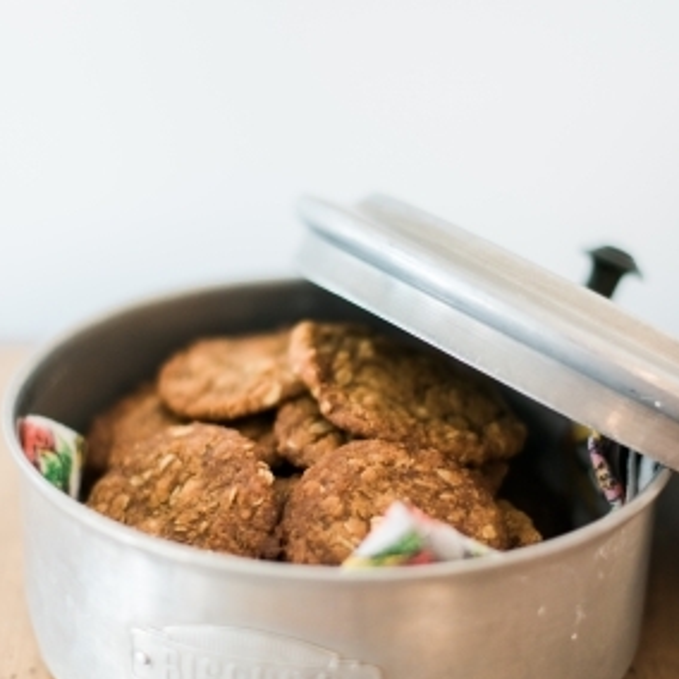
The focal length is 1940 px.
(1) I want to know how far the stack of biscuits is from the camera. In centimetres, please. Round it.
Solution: 63cm.
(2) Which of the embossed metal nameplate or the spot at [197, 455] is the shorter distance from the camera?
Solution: The embossed metal nameplate.
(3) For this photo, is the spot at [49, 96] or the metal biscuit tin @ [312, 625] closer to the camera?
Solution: The metal biscuit tin @ [312, 625].
